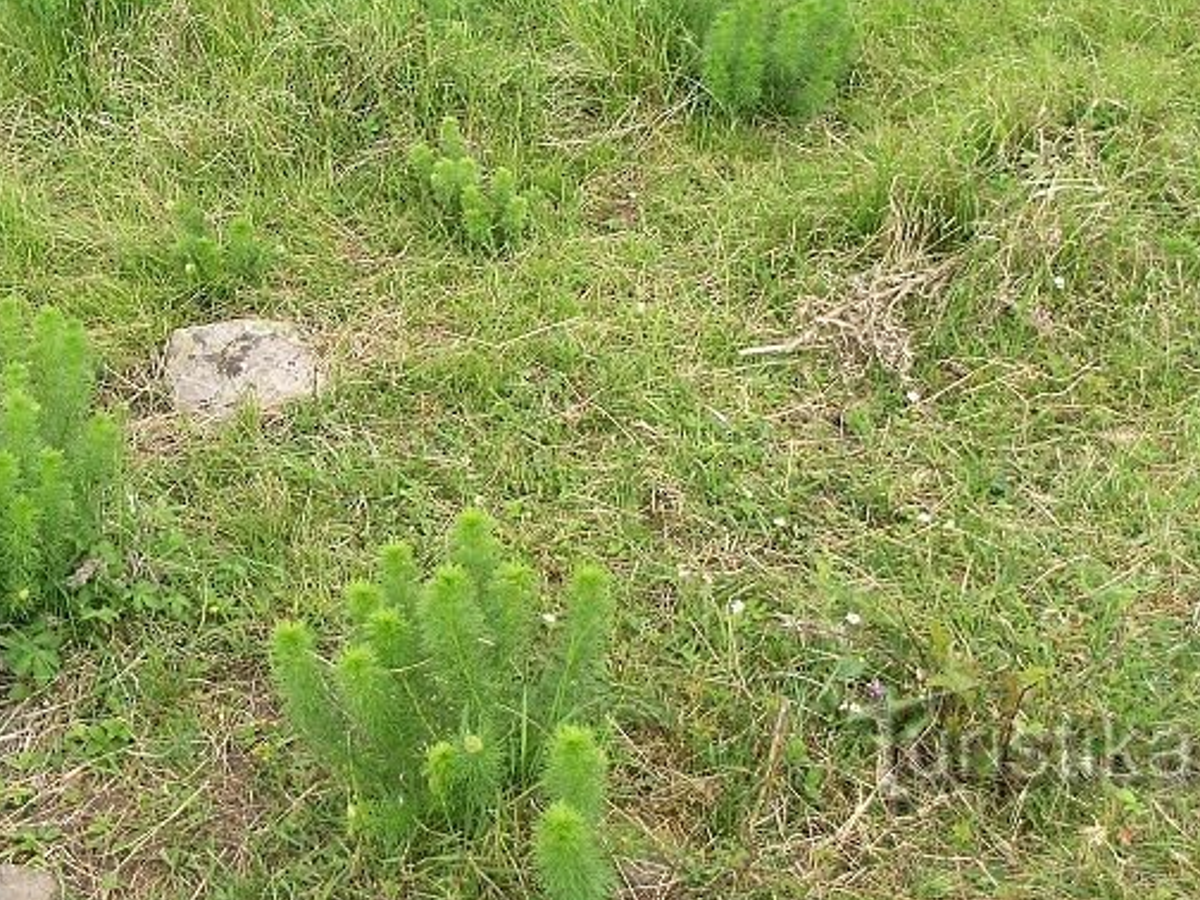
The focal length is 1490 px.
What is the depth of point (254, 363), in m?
3.285
